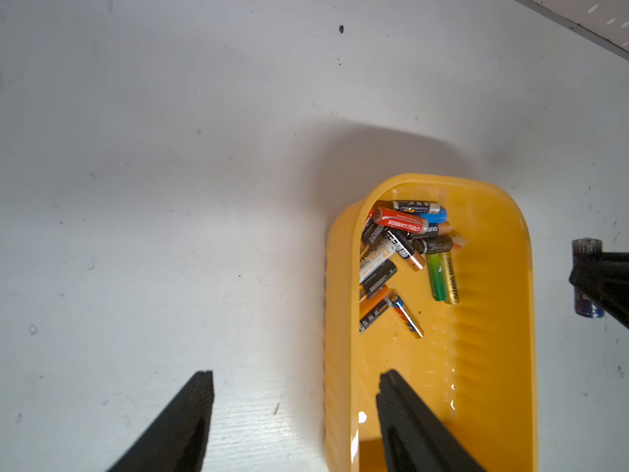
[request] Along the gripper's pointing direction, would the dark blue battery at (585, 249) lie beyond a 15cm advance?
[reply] nope
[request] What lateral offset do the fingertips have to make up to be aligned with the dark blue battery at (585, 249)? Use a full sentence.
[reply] Seen from the wrist camera, the dark blue battery at (585, 249) is offset from the fingertips by 7.3in right.
